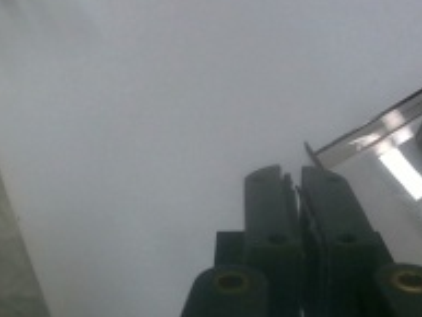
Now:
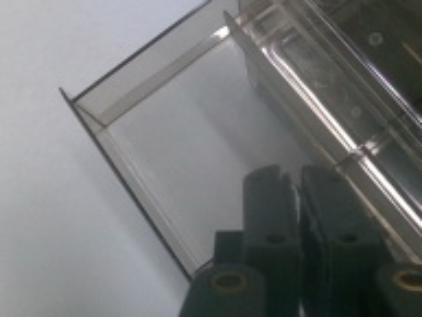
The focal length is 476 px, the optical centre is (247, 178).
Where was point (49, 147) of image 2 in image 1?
[224, 176]
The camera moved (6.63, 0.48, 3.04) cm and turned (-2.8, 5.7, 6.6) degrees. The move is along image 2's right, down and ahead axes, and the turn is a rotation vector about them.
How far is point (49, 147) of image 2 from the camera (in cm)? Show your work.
Match in image 1: (224, 176)
Lens distortion: small
Corrected for the turn = (224, 176) rotated by (2.8, -5.7, -6.6) degrees = (175, 158)
Parallax in x = 175 − 49 = 126 px
Pixels from centre = 175 − 247 = -72 px
Depth = (focal length × move right − pixels from centre × move ahead) / parallax = (476 × 6.63 − (-72) × 3.04) / 126 = (3155.88 − (-218.88)) / 126 = 3374.76 / 126 = 26.8 cm
